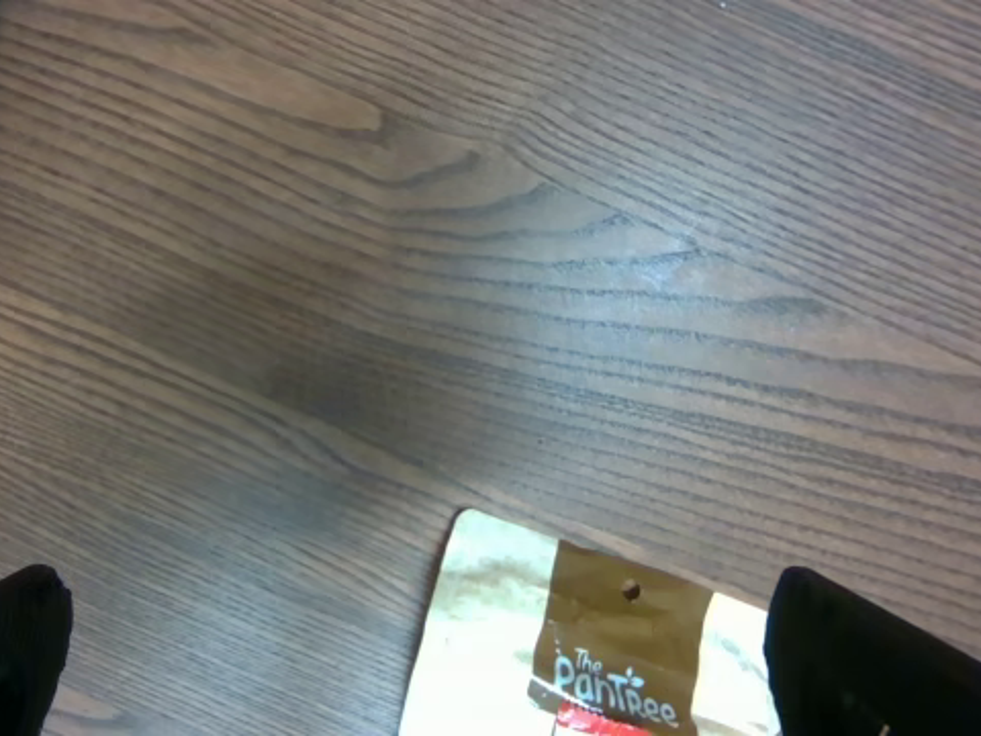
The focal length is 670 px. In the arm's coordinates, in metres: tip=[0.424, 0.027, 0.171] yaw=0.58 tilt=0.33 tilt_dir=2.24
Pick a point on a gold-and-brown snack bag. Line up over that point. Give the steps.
Gold-and-brown snack bag: pixel (610, 645)
Spot straight below the gripper: (422, 400)
Gap right in the picture ≈ 0.076 m
Gap up in the picture ≈ -0.095 m
Picture right, in the arm's axes = (cos(yaw), sin(yaw)) = (cos(0.58), sin(0.58)) = (0.836, 0.548)
Picture up, in the arm's axes = (-sin(yaw), cos(yaw)) = (-0.548, 0.836)
Move = gap right × picture right + gap up × picture up = 0.076 × (0.836, 0.548) + (-0.095) × (-0.548, 0.836) = (0.116, -0.038) m
Target = tip + move = (0.424, 0.027) + (0.116, -0.038) = (0.540, -0.011) m
Distance to move = √(0.116² + (-0.038)²) = 0.122 m
Lined up before moving (within 0.02 m)? 0.122 ≥ 0.02, so no
